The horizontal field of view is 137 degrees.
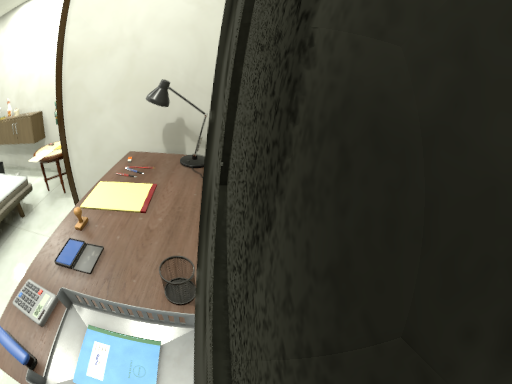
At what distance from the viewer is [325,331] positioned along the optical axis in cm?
15.7

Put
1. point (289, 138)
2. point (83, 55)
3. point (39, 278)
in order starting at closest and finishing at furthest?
point (289, 138) → point (39, 278) → point (83, 55)

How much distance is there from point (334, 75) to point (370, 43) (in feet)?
0.201

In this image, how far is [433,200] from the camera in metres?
0.079

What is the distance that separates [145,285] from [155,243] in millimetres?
161

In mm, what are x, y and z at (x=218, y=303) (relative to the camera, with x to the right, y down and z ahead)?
(-238, 708, 1225)

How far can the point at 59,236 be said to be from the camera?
1.658 ft

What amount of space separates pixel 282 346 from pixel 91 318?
1.440ft

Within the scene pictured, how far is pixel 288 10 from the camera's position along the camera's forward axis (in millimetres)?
353

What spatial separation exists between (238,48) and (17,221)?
9.597 feet

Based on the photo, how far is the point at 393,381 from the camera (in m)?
0.070

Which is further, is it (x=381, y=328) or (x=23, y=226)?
(x=23, y=226)

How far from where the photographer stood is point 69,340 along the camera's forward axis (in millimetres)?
265

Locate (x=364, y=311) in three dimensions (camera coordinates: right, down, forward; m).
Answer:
(0.073, 0.080, 0.116)

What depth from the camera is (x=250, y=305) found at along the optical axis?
0.509 meters

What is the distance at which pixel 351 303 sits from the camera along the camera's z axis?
132 millimetres

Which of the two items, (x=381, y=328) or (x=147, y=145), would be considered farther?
(x=147, y=145)

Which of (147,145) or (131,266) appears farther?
(147,145)

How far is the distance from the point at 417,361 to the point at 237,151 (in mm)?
1383

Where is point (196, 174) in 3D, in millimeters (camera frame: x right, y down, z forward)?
(-298, -88, 1046)

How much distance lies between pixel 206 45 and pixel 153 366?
138.2cm

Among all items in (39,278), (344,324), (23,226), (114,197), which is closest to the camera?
(344,324)

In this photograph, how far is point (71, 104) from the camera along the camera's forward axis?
1.014 m
